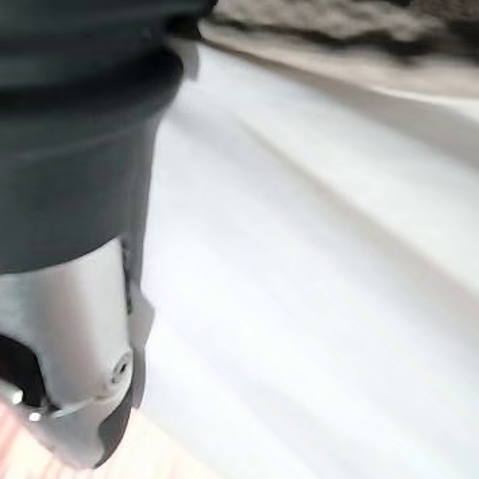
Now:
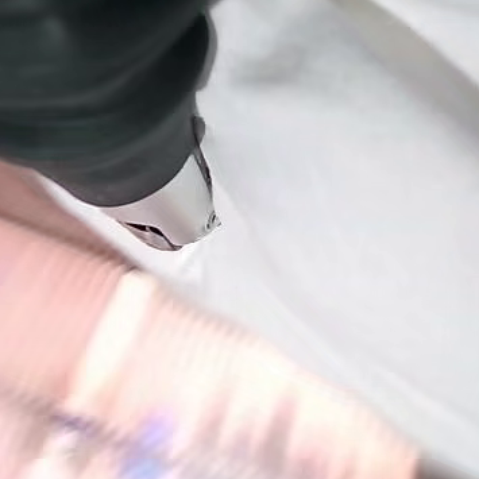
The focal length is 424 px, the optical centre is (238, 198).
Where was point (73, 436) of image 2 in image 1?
out of view
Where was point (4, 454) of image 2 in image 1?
out of view
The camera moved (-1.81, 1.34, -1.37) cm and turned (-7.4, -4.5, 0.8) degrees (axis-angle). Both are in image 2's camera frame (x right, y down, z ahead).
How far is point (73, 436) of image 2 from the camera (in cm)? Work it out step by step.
Match in image 1: out of view, so can't triangulate
Depth by eye ~ 131.1 cm
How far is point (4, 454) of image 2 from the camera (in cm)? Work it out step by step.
Match in image 1: out of view, so can't triangulate
Depth by eye ~ 128.8 cm
